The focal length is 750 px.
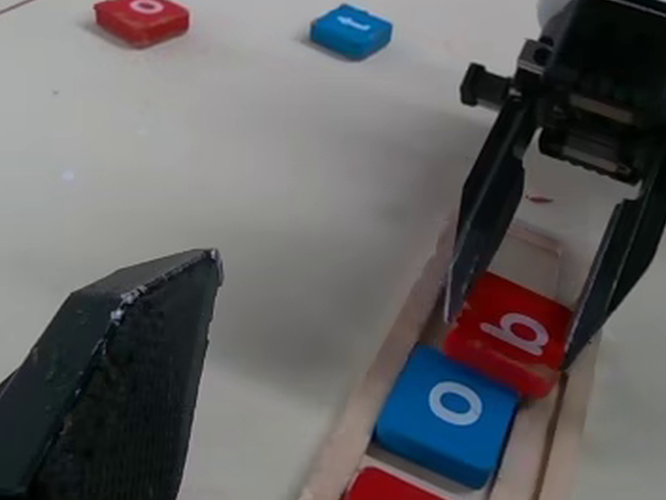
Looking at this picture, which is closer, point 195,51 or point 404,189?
point 404,189

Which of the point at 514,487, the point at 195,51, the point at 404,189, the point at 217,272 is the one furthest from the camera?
the point at 195,51

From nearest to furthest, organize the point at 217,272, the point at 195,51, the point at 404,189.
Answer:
the point at 217,272, the point at 404,189, the point at 195,51

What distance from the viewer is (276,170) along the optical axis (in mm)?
284

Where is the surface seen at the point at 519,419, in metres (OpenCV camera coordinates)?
(0.053, 0.048, 0.208)

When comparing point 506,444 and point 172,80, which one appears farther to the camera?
point 172,80

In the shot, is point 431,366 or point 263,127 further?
point 263,127

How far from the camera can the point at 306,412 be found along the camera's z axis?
8.01 inches

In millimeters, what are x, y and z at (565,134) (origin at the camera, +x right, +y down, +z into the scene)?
(71, -35, 220)

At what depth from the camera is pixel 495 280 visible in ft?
0.775

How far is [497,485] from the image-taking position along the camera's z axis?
19.2cm

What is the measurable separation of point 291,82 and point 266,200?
0.090 meters

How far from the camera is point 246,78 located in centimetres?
33.3

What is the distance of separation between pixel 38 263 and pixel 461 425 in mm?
135

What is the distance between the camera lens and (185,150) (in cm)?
28.7

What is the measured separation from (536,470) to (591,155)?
0.095 metres

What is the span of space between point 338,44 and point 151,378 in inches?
11.97

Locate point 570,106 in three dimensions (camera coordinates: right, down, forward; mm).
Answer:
(69, -41, 208)

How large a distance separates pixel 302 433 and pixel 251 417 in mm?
14

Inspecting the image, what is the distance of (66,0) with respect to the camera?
0.363 metres

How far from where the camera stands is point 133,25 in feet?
1.103

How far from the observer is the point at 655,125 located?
0.201 metres

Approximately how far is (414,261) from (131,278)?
0.582 ft
